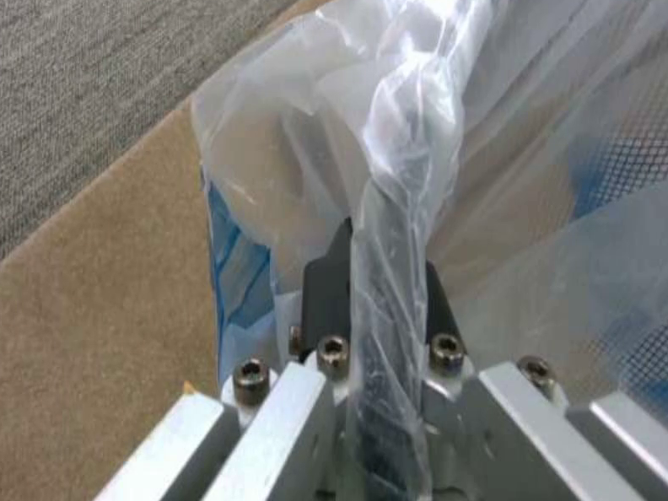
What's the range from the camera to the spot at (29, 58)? Somewhere near 18.0 inches.
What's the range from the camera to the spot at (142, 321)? Somewhere near 16.0 inches.
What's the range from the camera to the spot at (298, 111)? Somewhere near 6.1 inches.
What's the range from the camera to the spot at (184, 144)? Somewhere near 19.3 inches.
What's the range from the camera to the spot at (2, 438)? Somewhere near 13.2 inches.
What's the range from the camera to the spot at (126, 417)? Somewhere near 14.7 inches.
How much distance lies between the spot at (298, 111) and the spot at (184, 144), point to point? Best guess: 14.9 inches.
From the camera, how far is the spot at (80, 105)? Its depth is about 18.2 inches.
